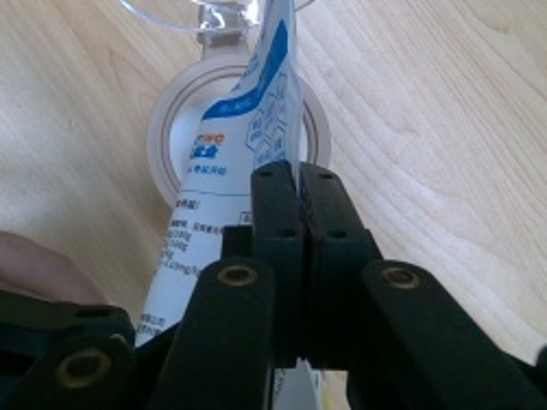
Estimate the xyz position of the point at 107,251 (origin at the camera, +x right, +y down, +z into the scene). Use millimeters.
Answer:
(-99, 28, 280)

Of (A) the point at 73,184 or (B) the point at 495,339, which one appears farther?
(B) the point at 495,339

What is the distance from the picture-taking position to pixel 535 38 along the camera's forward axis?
12.70 inches

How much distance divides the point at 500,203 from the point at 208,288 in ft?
0.967

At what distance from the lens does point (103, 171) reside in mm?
279

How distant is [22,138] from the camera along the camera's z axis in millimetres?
272

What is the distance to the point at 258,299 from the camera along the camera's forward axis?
0.069m

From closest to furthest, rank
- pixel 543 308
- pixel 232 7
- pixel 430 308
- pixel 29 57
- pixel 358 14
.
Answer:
pixel 430 308 → pixel 232 7 → pixel 29 57 → pixel 358 14 → pixel 543 308

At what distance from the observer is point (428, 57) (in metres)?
0.311

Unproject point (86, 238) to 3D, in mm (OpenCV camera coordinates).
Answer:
(-112, 20, 278)

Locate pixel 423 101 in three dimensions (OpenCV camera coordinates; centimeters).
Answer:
(9.8, -6.8, 31.0)

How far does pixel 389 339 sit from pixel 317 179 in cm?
5.7

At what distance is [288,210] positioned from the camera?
92mm

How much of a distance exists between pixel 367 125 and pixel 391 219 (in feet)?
0.203

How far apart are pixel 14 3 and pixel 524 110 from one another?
0.332 metres

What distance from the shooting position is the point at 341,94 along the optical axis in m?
0.302

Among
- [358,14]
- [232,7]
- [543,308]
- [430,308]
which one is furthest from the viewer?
[543,308]

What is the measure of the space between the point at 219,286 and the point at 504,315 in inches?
11.85

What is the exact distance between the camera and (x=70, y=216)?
0.277 meters

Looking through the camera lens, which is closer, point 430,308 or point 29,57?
point 430,308

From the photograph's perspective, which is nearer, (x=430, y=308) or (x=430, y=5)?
(x=430, y=308)

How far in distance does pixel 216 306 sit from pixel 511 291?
305 millimetres

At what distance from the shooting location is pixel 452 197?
1.030 ft
